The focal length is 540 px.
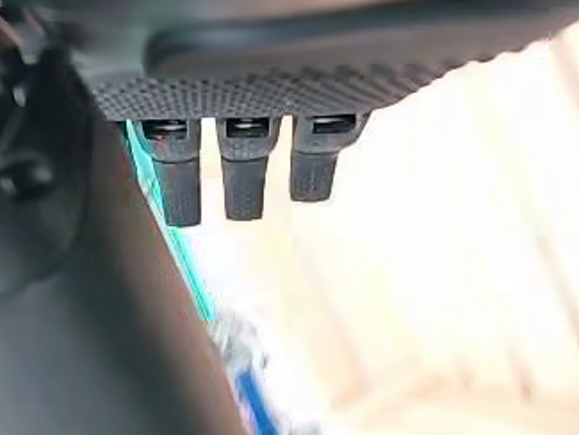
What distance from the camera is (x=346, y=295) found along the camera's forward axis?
2.011 feet

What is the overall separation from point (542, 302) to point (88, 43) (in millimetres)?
427

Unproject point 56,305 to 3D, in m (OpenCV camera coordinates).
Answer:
(-0.028, 0.010, 0.060)

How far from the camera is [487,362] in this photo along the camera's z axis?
0.503 m

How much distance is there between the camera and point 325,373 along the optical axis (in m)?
0.599

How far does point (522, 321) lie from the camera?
452 millimetres

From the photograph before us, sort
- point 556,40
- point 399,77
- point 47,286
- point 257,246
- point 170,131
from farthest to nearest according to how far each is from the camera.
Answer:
1. point 257,246
2. point 556,40
3. point 170,131
4. point 399,77
5. point 47,286

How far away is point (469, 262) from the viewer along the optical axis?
1.557 feet

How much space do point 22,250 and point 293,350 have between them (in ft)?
1.797

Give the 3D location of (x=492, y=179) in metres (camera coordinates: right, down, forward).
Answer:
(0.138, -0.025, 0.424)

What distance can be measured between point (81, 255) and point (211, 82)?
0.033 meters

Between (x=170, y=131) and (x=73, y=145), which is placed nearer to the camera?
(x=73, y=145)

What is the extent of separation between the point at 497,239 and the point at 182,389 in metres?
0.400

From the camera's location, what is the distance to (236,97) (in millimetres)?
89

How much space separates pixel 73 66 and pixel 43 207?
0.060 feet

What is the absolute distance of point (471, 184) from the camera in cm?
44.2

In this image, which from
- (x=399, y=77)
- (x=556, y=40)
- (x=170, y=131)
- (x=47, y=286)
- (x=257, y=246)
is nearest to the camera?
(x=47, y=286)

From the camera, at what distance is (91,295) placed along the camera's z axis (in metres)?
0.063

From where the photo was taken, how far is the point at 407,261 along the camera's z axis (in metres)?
0.540

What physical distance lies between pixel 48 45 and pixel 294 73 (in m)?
0.034

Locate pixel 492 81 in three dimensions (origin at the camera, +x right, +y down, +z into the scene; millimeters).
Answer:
(126, -85, 396)

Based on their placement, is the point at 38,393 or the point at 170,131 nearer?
the point at 38,393

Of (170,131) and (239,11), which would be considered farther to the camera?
(170,131)
